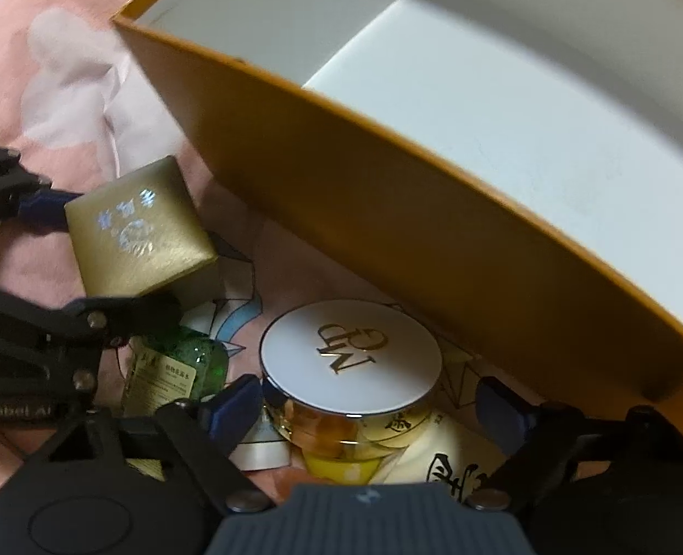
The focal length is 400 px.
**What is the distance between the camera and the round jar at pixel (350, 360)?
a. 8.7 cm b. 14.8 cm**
b.

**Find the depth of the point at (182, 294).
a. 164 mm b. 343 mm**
a.

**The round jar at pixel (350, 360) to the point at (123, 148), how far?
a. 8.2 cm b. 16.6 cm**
b.

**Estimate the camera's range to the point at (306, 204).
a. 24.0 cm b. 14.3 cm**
b.

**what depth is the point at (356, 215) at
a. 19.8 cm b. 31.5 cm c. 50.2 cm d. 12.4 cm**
d.

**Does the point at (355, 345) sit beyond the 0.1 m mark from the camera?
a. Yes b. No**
a.

